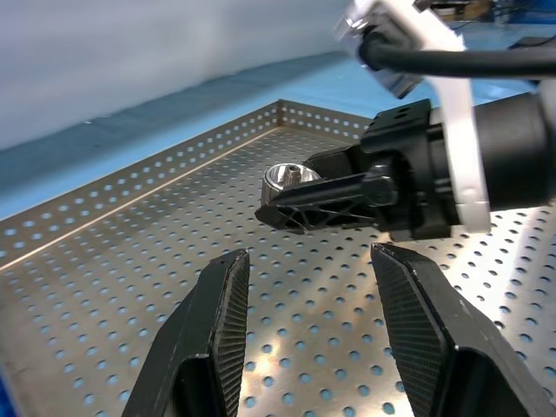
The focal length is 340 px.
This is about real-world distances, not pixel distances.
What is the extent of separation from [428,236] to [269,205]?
88mm

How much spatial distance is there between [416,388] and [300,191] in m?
0.119

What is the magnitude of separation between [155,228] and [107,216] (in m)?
0.065

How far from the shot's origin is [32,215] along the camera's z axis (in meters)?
0.303

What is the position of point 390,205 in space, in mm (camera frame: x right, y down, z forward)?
(48, -2, 149)

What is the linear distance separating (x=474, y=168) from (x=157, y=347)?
12.7 centimetres

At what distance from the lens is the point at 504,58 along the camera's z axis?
0.332 feet

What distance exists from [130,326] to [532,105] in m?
0.260

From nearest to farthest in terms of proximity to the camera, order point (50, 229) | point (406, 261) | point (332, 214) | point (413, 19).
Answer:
point (406, 261), point (413, 19), point (332, 214), point (50, 229)

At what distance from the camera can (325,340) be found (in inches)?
8.53

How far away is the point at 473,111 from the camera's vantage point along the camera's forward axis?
0.137 m

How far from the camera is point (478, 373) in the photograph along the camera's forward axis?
0.200 feet

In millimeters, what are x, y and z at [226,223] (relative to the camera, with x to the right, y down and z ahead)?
(-51, 14, 326)

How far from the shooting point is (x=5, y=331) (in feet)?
0.792

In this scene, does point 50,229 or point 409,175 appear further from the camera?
point 50,229

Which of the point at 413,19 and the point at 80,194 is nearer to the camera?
the point at 413,19

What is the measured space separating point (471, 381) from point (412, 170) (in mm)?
98

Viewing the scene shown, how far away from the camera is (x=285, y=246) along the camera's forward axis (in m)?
0.294

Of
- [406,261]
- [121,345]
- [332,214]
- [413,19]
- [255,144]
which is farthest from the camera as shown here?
[255,144]

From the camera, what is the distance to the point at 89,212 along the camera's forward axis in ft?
1.115

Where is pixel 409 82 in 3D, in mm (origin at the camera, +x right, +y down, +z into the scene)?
(62, -60, 160)

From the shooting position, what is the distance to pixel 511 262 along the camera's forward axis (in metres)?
0.267
